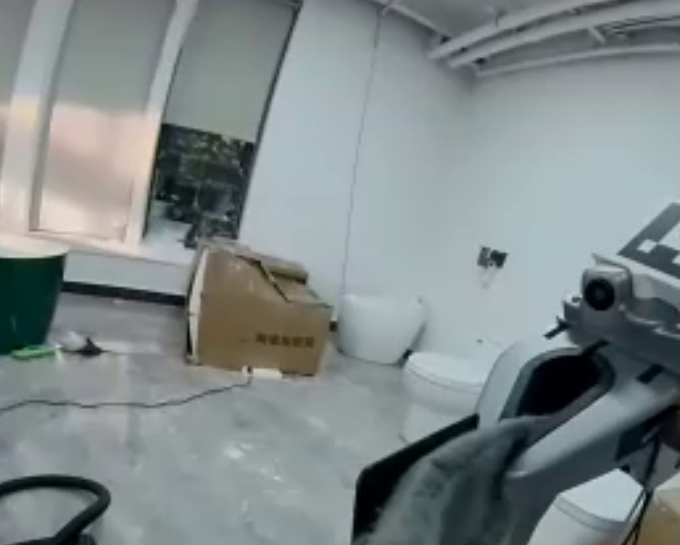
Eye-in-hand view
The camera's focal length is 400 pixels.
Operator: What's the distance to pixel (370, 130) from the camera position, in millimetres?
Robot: 3421 millimetres
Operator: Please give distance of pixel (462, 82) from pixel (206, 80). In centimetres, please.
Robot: 208.2 centimetres
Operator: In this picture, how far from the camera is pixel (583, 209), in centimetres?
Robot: 219.6 centimetres
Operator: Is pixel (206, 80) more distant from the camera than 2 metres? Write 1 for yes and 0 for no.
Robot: 1
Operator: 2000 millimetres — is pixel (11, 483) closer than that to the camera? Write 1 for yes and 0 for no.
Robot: 1
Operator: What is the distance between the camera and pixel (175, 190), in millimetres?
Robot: 3239 millimetres
